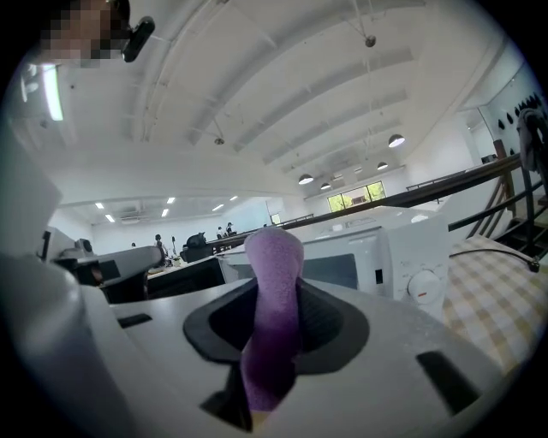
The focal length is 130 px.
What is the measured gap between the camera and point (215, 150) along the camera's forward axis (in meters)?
3.458

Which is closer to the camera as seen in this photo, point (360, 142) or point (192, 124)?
point (192, 124)

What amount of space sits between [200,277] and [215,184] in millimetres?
3746

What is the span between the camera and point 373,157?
5061 mm

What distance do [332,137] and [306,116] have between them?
155.3 cm

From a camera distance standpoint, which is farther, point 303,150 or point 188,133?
point 303,150

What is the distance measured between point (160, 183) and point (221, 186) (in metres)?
1.663

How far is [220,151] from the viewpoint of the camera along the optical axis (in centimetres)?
359.9

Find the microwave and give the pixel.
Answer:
(377, 248)

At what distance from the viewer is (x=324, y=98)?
2525mm

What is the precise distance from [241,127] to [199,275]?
3877 millimetres

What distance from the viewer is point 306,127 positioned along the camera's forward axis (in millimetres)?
3632

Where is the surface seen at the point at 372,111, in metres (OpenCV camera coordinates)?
(3.062, -3.240, 2.776)

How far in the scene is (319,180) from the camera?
666.7 cm

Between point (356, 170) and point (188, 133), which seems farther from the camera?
point (356, 170)

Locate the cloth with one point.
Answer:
(272, 291)

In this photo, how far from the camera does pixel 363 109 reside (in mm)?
2836

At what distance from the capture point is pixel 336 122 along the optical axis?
3.429m

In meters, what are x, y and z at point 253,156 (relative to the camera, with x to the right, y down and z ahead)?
(-0.795, -2.210, 4.610)
